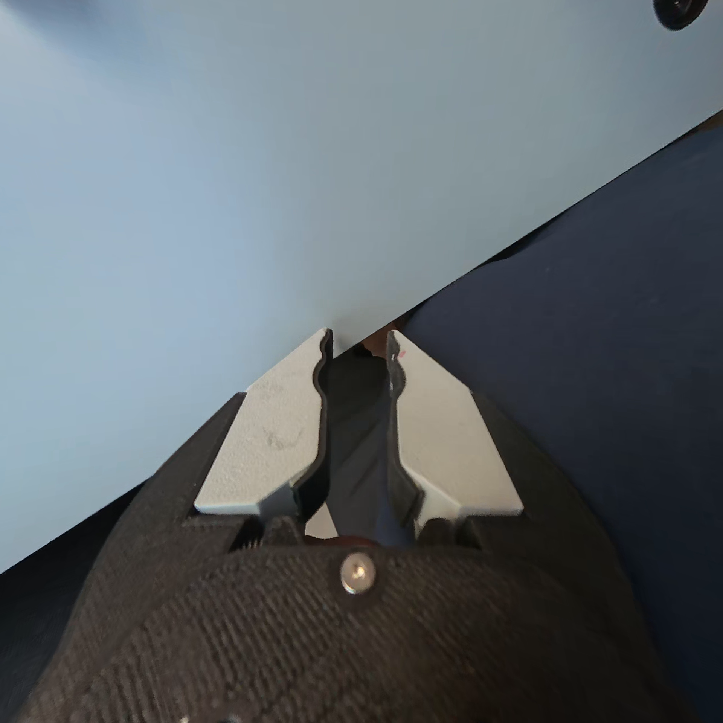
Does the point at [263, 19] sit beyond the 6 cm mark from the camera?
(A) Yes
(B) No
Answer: A
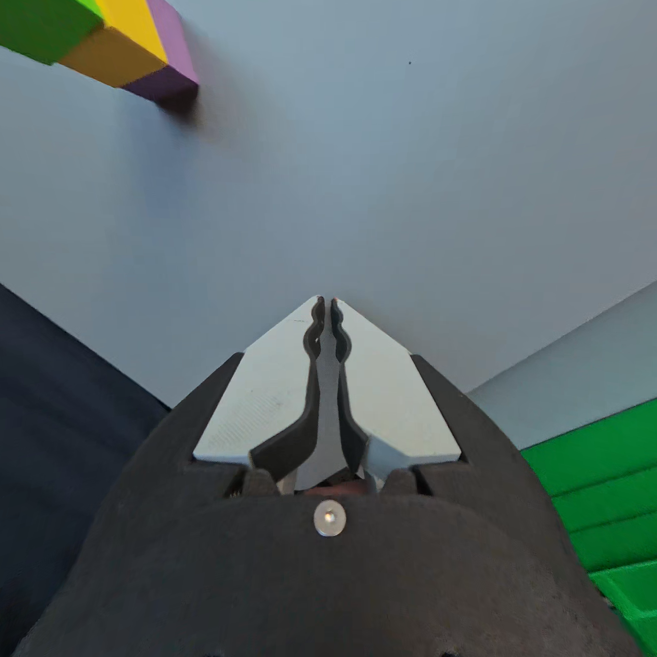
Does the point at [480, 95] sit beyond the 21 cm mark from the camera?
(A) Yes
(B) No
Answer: B
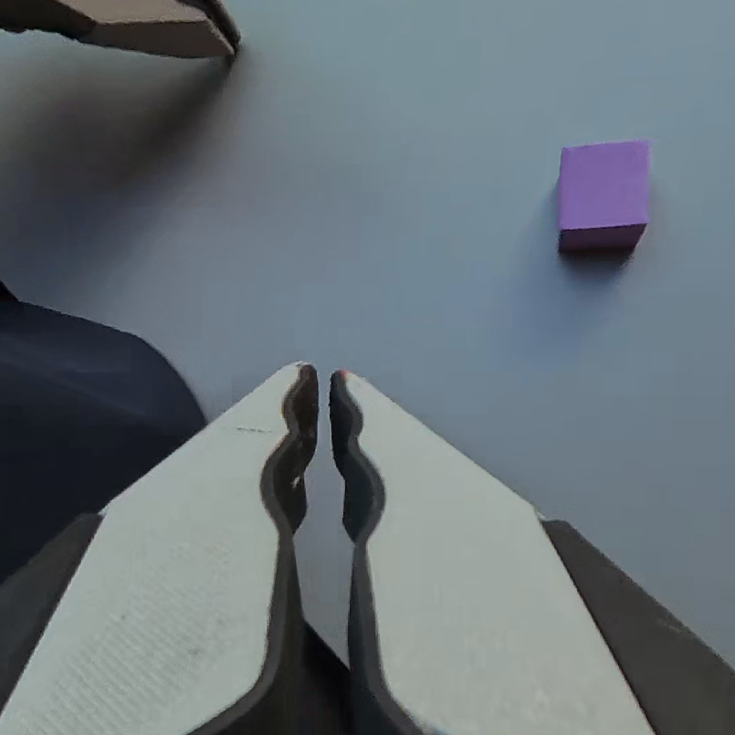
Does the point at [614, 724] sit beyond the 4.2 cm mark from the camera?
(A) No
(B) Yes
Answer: B
